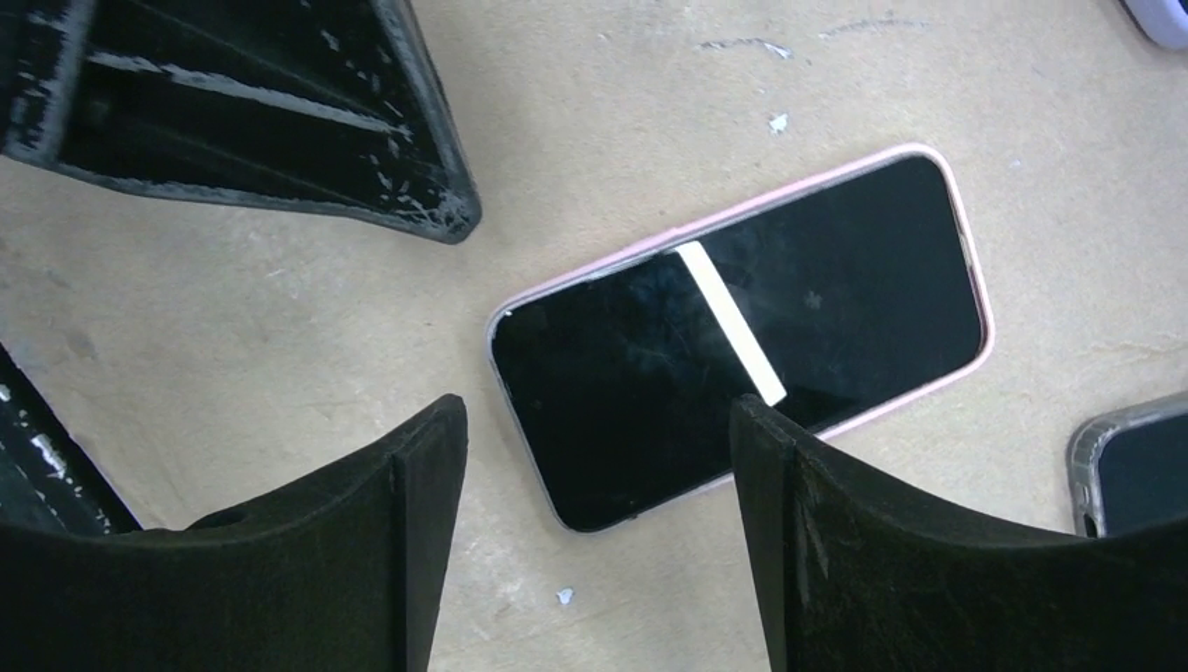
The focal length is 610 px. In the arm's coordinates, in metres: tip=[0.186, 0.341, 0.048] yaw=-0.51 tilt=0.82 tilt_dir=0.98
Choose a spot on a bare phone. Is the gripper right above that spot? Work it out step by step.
Bare phone: at (802, 300)
Where the gripper would land: (592, 394)
Error right in the image ≈ 0.062 m
Error up in the image ≈ 0.027 m
Image right, in the arm's axes = (cos(yaw), sin(yaw)) = (cos(-0.51), sin(-0.51)) = (0.873, -0.488)
Image up, in the arm's axes = (-sin(yaw), cos(yaw)) = (0.488, 0.873)
Move = error right × image right + error up × image up = 0.062 × (0.873, -0.488) + 0.027 × (0.488, 0.873) = (0.067, -0.007) m
Goal = tip + move = (0.186, 0.341) + (0.067, -0.007) = (0.253, 0.334) m
Length of the move = √(0.067² + (-0.007)²) = 0.067 m
Lined up (within 0.02 m)? 0.067 ≥ 0.02, so no
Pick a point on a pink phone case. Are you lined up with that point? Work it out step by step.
Pink phone case: at (797, 189)
Where the gripper would land: (592, 394)
Error right in the image ≈ 0.061 m
Error up in the image ≈ 0.059 m
Image right, in the arm's axes = (cos(yaw), sin(yaw)) = (cos(-0.51), sin(-0.51)) = (0.873, -0.488)
Image up, in the arm's axes = (-sin(yaw), cos(yaw)) = (0.488, 0.873)
Move = error right × image right + error up × image up = 0.061 × (0.873, -0.488) + 0.059 × (0.488, 0.873) = (0.082, 0.022) m
Goal = tip + move = (0.186, 0.341) + (0.082, 0.022) = (0.268, 0.363) m
Length of the move = √(0.082² + 0.022²) = 0.085 m
Lined up (within 0.02 m)? 0.085 ≥ 0.02, so no
